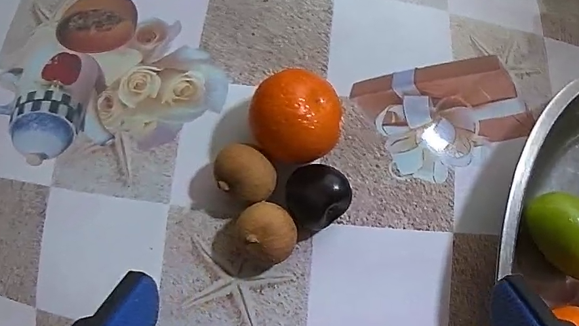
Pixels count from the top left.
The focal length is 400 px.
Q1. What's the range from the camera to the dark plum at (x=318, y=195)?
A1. Depth: 16.2 centimeters.

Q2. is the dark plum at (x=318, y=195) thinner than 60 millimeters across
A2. Yes.

